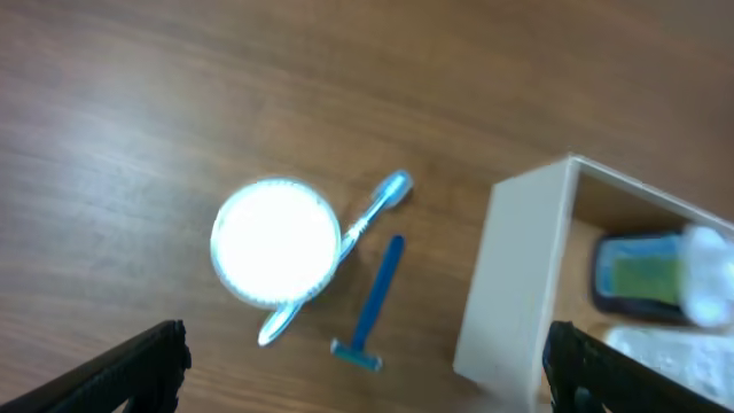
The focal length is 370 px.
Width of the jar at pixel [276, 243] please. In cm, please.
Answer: I'd put it at 8 cm.
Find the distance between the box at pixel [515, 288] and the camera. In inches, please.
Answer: The box at pixel [515, 288] sits about 11 in away.
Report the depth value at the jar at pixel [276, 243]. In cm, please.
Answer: 23 cm from the camera.
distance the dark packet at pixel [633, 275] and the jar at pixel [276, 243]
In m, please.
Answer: Best guess: 0.31 m.
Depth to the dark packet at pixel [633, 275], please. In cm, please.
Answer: Maybe 33 cm.
